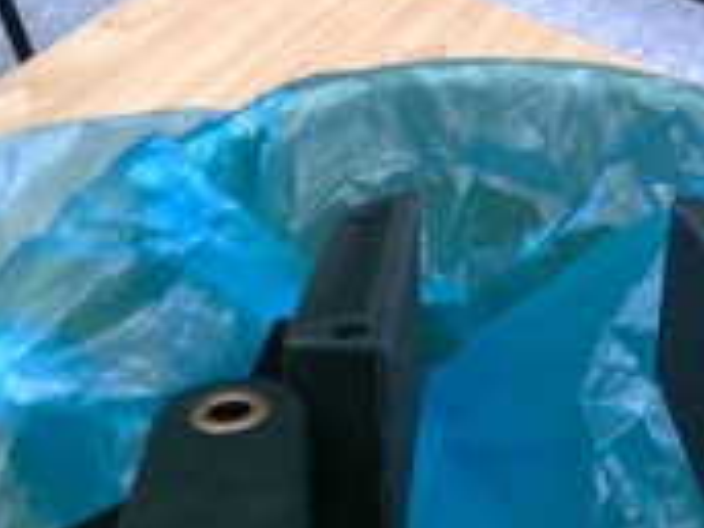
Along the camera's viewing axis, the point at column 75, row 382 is 17 cm out.
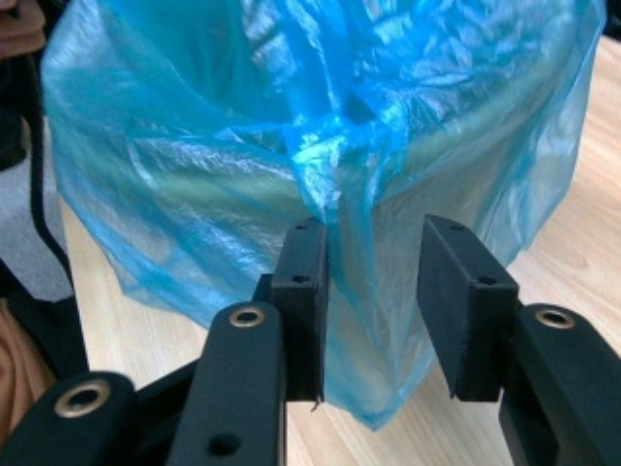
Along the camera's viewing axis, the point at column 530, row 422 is 6 cm out.
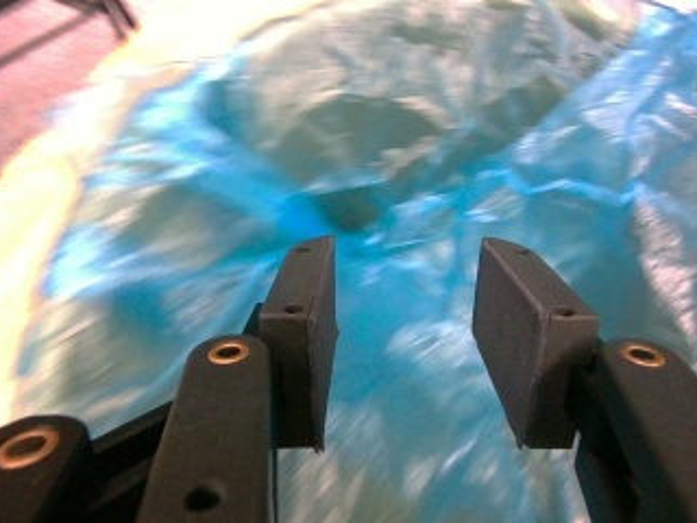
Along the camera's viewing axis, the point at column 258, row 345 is 7 cm out.
